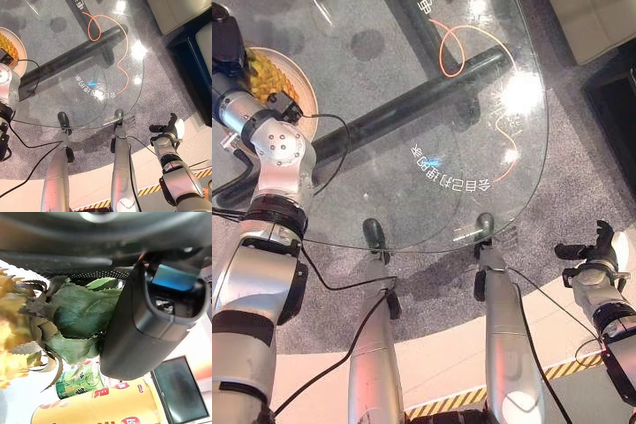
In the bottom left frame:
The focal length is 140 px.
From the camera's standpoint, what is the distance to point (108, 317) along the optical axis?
0.249 feet

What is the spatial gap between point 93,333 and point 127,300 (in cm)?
3.0

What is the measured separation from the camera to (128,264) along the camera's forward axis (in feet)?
0.207

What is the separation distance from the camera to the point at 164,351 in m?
0.063

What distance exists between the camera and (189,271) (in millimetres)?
56

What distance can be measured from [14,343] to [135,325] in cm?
6.5

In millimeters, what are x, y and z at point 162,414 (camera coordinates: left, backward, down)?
(-71, -178, 123)

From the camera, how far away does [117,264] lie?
62mm

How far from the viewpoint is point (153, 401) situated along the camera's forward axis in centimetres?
18.2

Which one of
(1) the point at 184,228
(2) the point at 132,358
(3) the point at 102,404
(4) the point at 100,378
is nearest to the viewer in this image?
(1) the point at 184,228

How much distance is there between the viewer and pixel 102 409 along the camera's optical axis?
194 mm

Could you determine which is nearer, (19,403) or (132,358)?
(132,358)

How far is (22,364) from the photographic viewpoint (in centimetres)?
7.7

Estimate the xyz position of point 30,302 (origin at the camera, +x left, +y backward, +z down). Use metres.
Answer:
(0.044, -0.078, -0.009)

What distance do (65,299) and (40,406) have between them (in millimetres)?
232

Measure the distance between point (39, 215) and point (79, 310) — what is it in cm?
4.4

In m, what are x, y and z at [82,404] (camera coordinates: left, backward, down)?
(0.036, -0.204, 0.130)

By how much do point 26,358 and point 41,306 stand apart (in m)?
0.032

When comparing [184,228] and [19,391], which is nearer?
[184,228]

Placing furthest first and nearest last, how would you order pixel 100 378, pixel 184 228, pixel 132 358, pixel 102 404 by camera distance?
pixel 100 378 > pixel 102 404 > pixel 132 358 > pixel 184 228

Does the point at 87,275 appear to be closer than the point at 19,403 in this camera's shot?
Yes

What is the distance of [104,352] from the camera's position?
0.078 m
